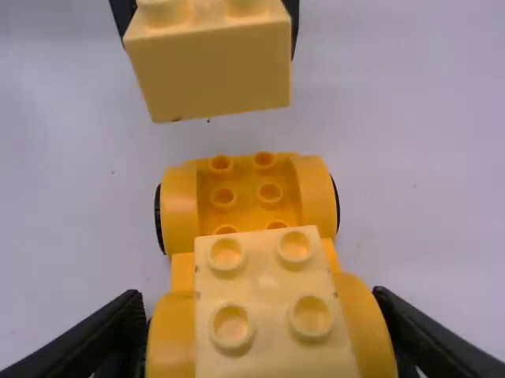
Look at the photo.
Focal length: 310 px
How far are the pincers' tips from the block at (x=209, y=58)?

71 millimeters.

